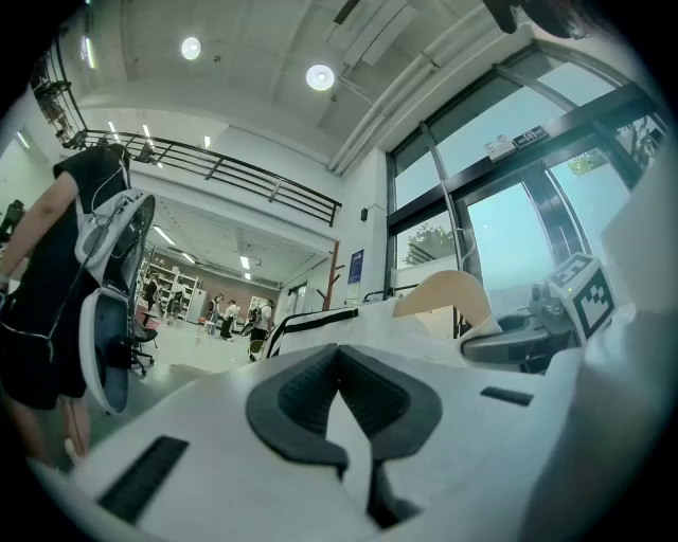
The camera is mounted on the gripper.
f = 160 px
In this image, the depth of the point at x=346, y=317 is roughly twenty centimetres.
From where the picture was taken, the point at x=311, y=240 is about two hundred eighty-nine centimetres away.
Straight-line distance, the point at x=317, y=281 to the point at x=315, y=176: two hundred fifty-six centimetres.
